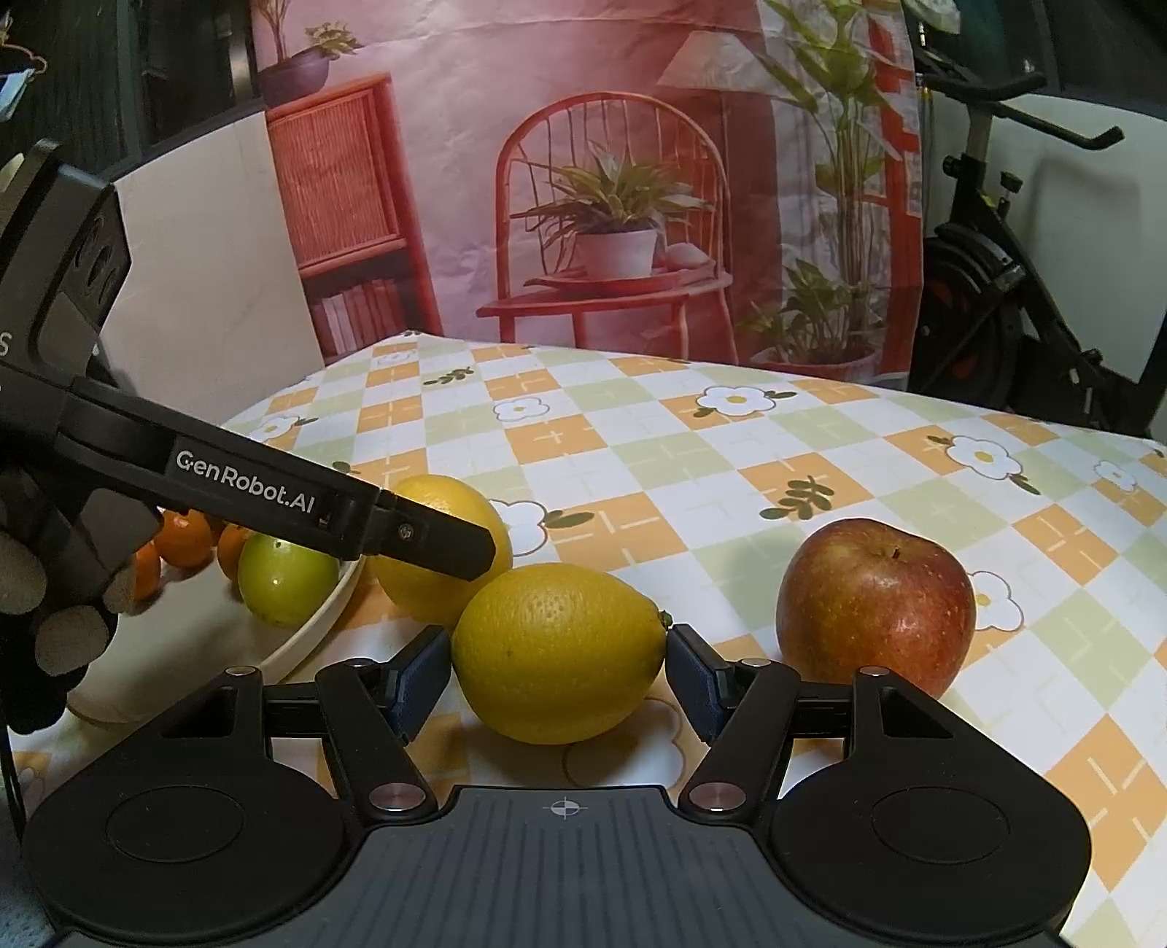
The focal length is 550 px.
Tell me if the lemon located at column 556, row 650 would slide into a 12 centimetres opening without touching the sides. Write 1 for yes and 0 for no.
1
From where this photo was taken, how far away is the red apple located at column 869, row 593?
Depth: 12.7 centimetres.
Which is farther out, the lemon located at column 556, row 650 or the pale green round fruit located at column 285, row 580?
My answer is the pale green round fruit.
